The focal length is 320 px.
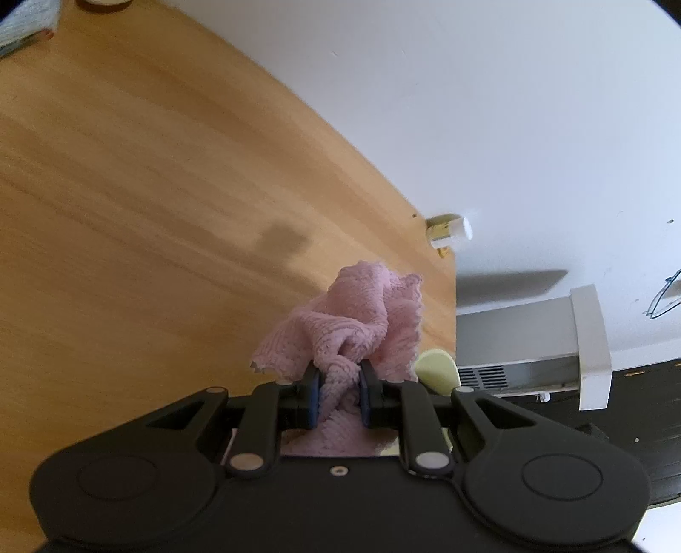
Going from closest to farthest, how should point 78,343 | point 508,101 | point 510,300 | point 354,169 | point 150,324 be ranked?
point 78,343
point 150,324
point 508,101
point 354,169
point 510,300

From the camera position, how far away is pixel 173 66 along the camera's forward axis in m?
0.19

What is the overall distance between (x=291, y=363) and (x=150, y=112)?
0.21 m

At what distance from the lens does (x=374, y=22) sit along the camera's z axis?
22.1 centimetres

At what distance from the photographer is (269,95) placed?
27.9 centimetres

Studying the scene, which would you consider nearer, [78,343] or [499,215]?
[78,343]

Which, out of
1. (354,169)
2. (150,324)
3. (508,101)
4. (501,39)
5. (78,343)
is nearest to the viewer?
(78,343)

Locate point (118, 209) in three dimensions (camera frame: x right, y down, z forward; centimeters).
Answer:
(-14.4, -5.1, 16.0)

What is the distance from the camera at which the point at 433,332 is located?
18.28 inches

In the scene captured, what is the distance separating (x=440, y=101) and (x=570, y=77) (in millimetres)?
163

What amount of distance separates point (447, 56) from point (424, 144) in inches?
5.21

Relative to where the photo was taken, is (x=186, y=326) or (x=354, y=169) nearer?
(x=186, y=326)

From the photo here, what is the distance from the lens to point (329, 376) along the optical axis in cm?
11.9

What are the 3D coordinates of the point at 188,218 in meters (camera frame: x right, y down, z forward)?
(-0.110, -0.050, 0.201)

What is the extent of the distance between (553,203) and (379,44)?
0.36 m

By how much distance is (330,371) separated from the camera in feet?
0.39

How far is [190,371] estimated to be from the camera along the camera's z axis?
0.611 feet

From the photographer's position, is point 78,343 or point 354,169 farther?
point 354,169

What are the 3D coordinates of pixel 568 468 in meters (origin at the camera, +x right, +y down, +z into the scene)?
(0.048, 0.038, 0.047)

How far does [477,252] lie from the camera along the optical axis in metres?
0.59

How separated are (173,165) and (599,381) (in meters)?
0.65

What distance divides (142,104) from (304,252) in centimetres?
19.3

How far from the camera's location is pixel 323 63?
0.27 meters
